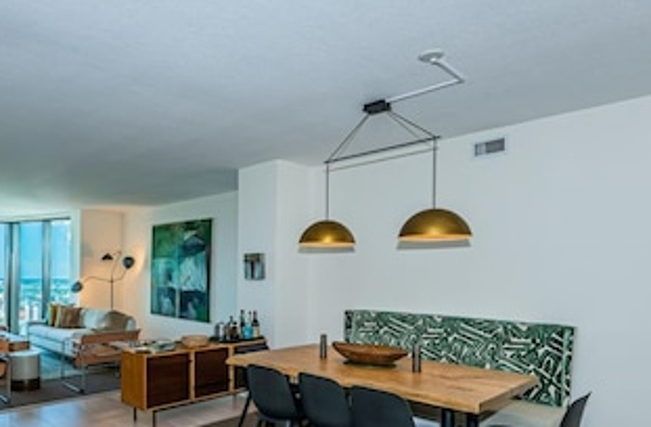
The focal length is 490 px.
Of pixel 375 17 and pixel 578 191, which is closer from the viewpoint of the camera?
pixel 375 17

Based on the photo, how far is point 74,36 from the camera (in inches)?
95.9

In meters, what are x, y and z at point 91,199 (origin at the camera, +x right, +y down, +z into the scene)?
(-3.94, -0.21, 7.55)

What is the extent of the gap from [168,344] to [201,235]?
2669 mm

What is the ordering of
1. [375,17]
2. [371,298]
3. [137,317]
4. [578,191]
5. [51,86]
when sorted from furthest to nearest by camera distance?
1. [137,317]
2. [371,298]
3. [578,191]
4. [51,86]
5. [375,17]

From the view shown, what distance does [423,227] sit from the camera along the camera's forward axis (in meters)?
3.39

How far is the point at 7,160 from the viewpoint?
15.7ft

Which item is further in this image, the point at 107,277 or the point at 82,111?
the point at 107,277

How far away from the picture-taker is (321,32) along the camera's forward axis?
261 centimetres

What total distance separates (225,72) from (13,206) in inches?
278

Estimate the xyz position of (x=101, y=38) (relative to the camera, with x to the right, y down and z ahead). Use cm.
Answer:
(-120, -91, 248)

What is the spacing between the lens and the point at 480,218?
452cm

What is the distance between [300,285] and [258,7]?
3.63m

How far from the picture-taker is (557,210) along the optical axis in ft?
13.7

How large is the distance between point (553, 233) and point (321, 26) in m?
2.63

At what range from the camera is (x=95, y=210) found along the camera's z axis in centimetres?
844

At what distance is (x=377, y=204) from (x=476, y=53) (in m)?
2.35

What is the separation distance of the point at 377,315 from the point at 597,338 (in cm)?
176

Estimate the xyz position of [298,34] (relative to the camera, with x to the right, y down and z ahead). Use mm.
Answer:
(-181, -896, 2614)

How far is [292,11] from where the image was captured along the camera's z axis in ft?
7.84

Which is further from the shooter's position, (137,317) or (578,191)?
(137,317)

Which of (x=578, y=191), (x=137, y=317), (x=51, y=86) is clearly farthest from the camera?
(x=137, y=317)

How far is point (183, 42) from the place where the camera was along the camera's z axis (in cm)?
260
